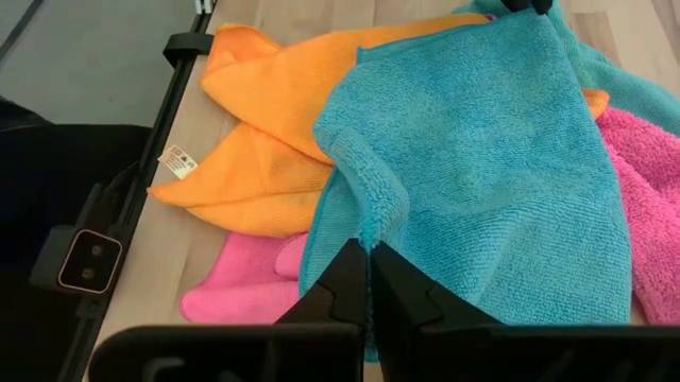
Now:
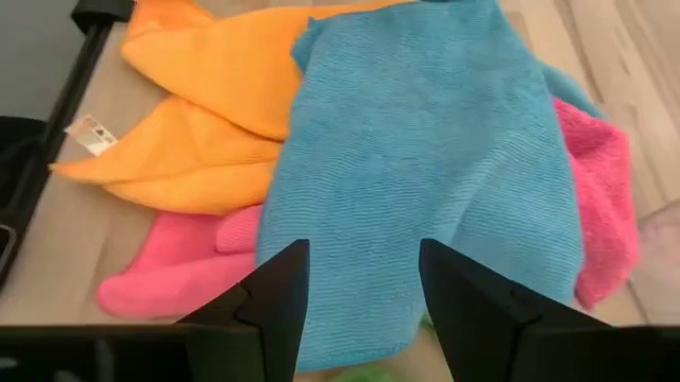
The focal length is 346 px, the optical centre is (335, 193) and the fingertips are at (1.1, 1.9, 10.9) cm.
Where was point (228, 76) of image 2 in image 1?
[291, 104]
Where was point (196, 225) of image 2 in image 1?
[260, 247]
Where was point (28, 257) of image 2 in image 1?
[130, 268]
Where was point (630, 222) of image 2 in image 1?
out of view
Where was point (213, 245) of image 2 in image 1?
[273, 267]
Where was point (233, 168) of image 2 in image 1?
[293, 194]
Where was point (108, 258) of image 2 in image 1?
[189, 273]
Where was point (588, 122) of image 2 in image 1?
[674, 146]
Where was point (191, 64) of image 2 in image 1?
[259, 93]
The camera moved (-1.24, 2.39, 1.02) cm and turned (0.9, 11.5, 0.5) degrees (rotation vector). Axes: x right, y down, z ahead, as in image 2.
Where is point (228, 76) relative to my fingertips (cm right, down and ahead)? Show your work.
Same point in image 1: (291, 104)
Lens distortion: small
With the camera's turn undone = (291, 104) rotated by (-0.9, -11.5, -0.5) degrees = (217, 106)
Disparity in y = 106 − 76 = 30 px
Pixels from centre = 106 − 193 = -87 px
Depth = (focal length × move down − pixels from centre × move ahead) / disparity = (346 × 2.39 − (-87) × 1.02) / 30 = (826.94 − (-88.74)) / 30 = 915.68 / 30 = 30.5 cm
Right of the camera = (x − centre x) × depth / focal length = (228 − 335) × 30.5 / 346 = -9.4 cm
Down from the camera = (y − centre y) × depth / focal length = (76 − 193) × 30.5 / 346 = -10.3 cm
From the fingertips = (right, down, depth) − fingertips = (-9.4, -10.3, 30.5) − (1.1, 1.9, 10.9) = (-10.5, -12.2, 19.6) cm
Is that point where the fingertips would close? no
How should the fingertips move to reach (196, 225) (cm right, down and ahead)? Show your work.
Same point in image 1: (260, 247)
Lens distortion: small
With the camera's turn undone = (260, 247) rotated by (-0.9, -11.5, -0.5) degrees = (183, 257)
Disparity in y = 257 − 225 = 32 px
Pixels from centre = 257 − 193 = 64 px
Depth = (focal length × move down − pixels from centre × move ahead) / disparity = (346 × 2.39 − 64 × 1.02) / 32 = (826.94 − 65.28) / 32 = 761.66 / 32 = 23.8 cm
Right of the camera = (x − centre x) × depth / focal length = (196 − 335) × 23.8 / 346 = -9.6 cm
Down from the camera = (y − centre y) × depth / focal length = (225 − 193) × 23.8 / 346 = 2.2 cm
From the fingertips = (right, down, depth) − fingertips = (-9.6, 2.2, 23.8) − (1.1, 1.9, 10.9) = (-10.7, 0.3, 12.9) cm
Is that point where the fingertips would close? no
